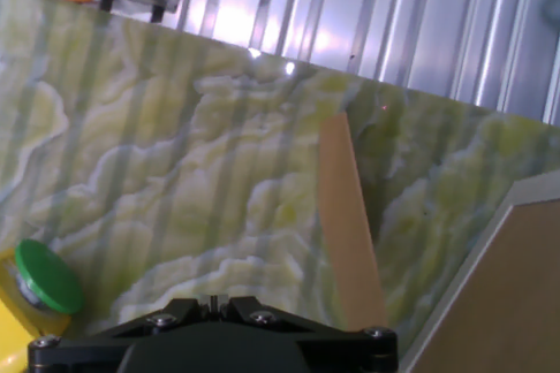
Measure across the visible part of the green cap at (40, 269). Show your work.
Real span ~ 6.0 cm
Edges: (17, 246), (80, 308)
Span in pixels = sqrt((80 - 17)**2 + (308 - 246)**2) = 88 px
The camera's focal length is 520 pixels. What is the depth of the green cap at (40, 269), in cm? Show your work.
Depth = focal length * real span / span in pixels = 520 * 6.0 / 88 = 35.5 cm
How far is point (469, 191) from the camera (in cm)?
40.8
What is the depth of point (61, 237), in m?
0.393
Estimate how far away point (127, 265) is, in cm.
39.5
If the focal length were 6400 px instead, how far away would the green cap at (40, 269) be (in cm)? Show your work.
Depth = focal length * real span / span in pixels = 6400 * 6.0 / 88 = 436.4 cm
